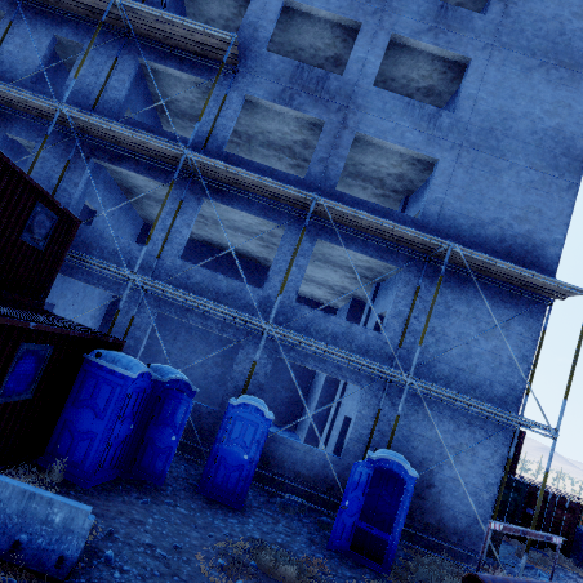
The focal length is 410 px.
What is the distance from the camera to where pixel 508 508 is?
19512 millimetres

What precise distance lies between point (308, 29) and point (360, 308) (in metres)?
12.5

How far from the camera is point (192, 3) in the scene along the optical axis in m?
17.0

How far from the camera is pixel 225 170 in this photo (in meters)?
12.4

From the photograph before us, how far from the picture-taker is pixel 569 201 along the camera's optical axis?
48.5 ft

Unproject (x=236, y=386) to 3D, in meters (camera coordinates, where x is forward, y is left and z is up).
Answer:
(12.51, 1.74, -2.92)

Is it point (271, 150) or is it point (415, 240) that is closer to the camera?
point (415, 240)

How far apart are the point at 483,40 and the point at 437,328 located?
33.9 ft

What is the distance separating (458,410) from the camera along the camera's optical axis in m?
13.2

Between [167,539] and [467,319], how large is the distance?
10856 mm

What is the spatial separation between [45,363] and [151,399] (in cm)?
266

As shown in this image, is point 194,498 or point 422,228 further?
point 422,228

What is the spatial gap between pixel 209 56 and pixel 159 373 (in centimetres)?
1094

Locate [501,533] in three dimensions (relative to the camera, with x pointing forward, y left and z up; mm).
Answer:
(14502, -6868, -8077)

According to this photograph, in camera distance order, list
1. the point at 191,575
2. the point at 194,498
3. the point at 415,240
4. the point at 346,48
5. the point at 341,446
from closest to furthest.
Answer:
the point at 191,575
the point at 194,498
the point at 415,240
the point at 341,446
the point at 346,48

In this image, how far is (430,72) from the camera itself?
1710 cm

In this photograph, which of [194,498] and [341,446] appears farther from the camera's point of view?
[341,446]

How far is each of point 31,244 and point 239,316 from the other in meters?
5.39

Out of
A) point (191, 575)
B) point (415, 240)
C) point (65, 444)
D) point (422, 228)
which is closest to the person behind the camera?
point (191, 575)

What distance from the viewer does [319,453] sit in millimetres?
12458

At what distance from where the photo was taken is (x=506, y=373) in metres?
13.5

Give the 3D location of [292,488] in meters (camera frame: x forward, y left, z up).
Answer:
(12.19, 0.04, -5.84)

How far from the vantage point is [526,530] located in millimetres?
10009
